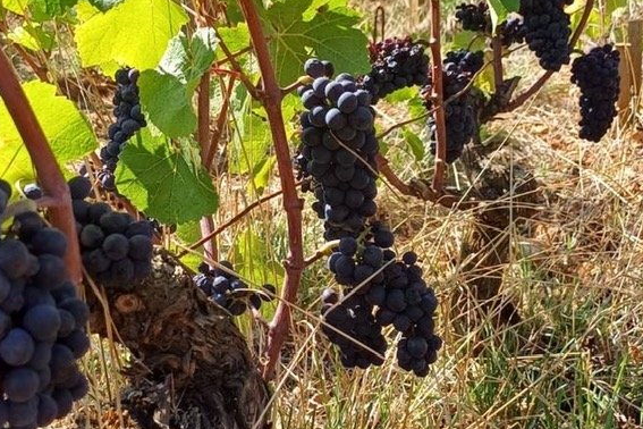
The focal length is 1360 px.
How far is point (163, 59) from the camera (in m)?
0.83
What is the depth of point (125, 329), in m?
0.67
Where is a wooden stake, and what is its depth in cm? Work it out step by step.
Location: (631, 70)
Endpoints: (626, 125), (636, 17)
Size in pixels = sqrt((636 - 626)^2 + (125 - 17)^2) = 108 px
Real size: about 16.0 cm
Depth = focal length * real size / size in pixels = 1360 * 16.0 / 108 = 201.5 cm
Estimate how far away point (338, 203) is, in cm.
91.5
